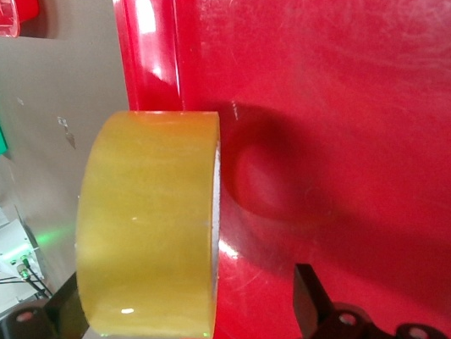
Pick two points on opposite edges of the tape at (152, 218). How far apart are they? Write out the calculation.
Actual size ≈ 9.2 cm
Edges: (144, 337), (151, 112)
Size in the image = √((151 - 144)² + (337 - 112)²) = 225 px
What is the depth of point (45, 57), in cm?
41.4
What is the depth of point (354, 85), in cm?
13.6
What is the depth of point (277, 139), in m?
0.176
